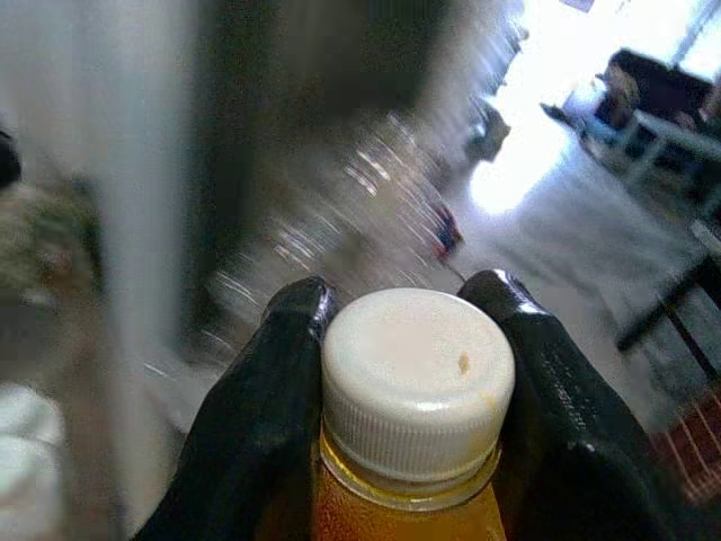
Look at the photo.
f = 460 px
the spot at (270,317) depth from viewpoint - 3 inches
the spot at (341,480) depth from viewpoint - 3 inches
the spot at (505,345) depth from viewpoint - 3 inches
